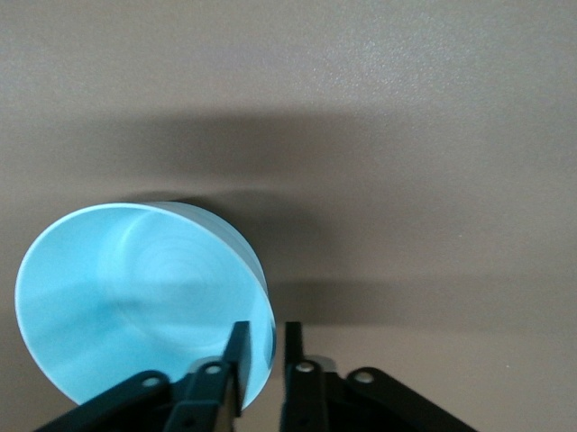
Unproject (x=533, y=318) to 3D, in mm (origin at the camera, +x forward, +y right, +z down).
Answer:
(188, 132, 55)

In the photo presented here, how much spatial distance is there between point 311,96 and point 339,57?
0.021 m

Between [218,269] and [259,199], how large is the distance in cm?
4.7

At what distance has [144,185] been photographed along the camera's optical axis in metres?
0.185

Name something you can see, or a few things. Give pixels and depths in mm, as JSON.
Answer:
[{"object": "blue bowl", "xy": [135, 306], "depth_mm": 206}]

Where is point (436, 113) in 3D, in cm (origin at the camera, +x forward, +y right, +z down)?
(16.2, 6.8, -4.8)

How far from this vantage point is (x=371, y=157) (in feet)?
0.559

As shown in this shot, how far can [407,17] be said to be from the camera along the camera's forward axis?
0.151m

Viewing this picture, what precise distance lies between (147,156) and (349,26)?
0.381 ft

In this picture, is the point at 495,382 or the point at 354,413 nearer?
the point at 354,413

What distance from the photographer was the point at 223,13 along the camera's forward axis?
157mm

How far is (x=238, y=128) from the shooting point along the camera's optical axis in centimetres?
17.2

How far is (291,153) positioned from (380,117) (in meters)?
0.045

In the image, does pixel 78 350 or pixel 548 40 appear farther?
pixel 78 350

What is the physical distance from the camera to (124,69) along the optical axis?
16.8 cm

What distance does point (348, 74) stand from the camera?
16.0 centimetres

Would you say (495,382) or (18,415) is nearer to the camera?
(495,382)

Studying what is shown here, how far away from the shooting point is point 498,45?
15.1cm
